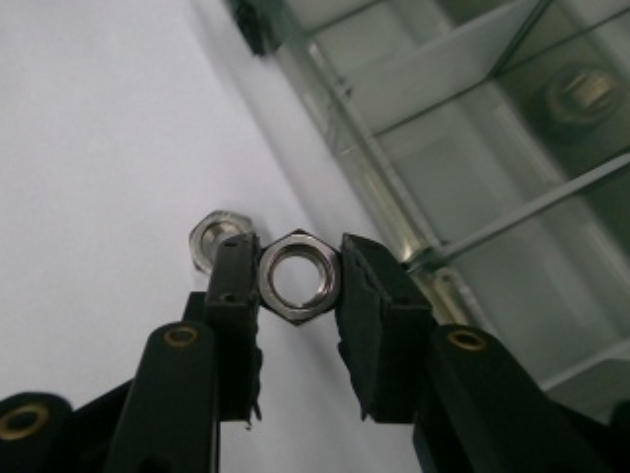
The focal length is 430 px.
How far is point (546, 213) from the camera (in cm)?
13.7
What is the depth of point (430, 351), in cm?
6.8
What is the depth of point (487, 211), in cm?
13.9
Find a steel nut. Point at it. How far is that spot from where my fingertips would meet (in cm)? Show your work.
Where the fingertips would meet: at (289, 261), depth ≈ 11.2 cm
Steel nut: at (225, 223), depth ≈ 13.5 cm
Forward = object depth - fingertip depth = 13.5 - 11.2 = 2.3 cm
Right of the fingertips ≈ -1.8 cm
Down from the fingertips ≈ -1.1 cm
Total distance = sqrt(forward^2 + right^2 + down^2) = sqrt(2.3^2 + (-1.8)^2 + (-1.1)^2) = 3.1 cm
